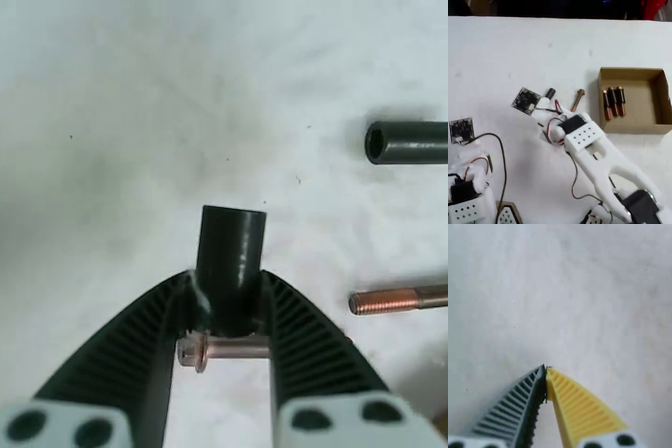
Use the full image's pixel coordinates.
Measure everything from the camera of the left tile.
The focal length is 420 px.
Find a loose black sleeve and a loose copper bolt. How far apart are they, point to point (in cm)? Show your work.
Loose black sleeve: at (413, 141), depth ~ 16.5 cm
Loose copper bolt: at (435, 296), depth ~ 17.5 cm
Difference in the image plane ~ 6.4 cm
Depth difference = 17.5 - 16.5 = 1.0 cm
Total distance = sqrt(difference in the image plane**2 + depth difference**2) = sqrt(6.4**2 + 1.0**2) = 6.5 cm
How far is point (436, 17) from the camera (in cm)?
18.3
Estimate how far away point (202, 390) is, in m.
0.172
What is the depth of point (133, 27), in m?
0.162
